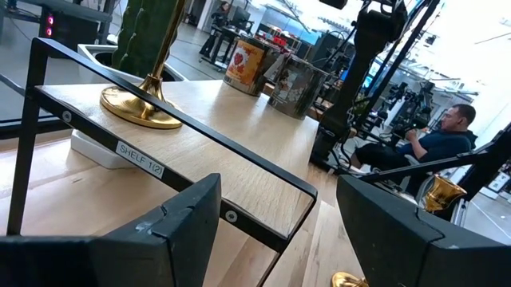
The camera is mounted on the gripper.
(1) What's the vertical misalignment between the gripper heading and the gold holder located at [120, 100], seen in the wrist cam in cm?
Solution: 1.8 centimeters up
(2) whats the distance to the white label located at [130, 154] from the gripper fingers
(1) 21.8 centimeters
(2) 43.3 centimeters
(3) 11.0 centimeters
Solution: (3)
(3) how much further does the gripper need to advance to be level with the gold holder located at [120, 100]
(1) 6.5 centimeters
(2) 11.5 centimeters
(3) 20.4 centimeters
Solution: (2)
(4) Compared with the jaws, is the gold holder located at [120, 100] on the left or the right?
(1) right
(2) left
Solution: (2)
